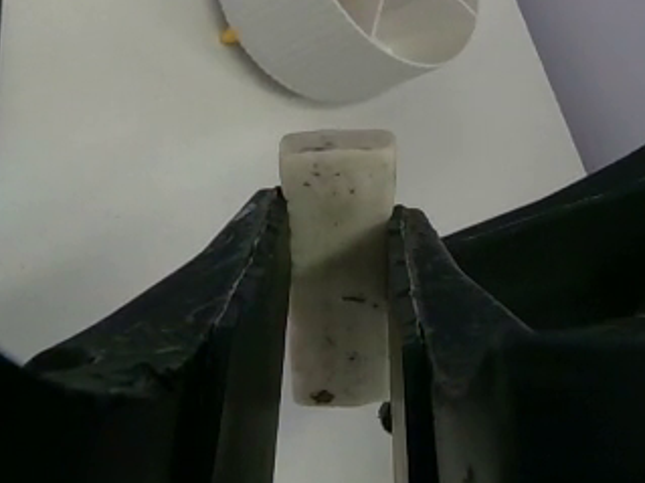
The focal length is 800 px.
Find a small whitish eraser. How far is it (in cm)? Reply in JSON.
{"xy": [338, 172], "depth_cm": 14.3}
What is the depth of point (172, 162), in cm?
40.9
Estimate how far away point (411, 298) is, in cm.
9.6
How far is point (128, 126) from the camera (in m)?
0.396
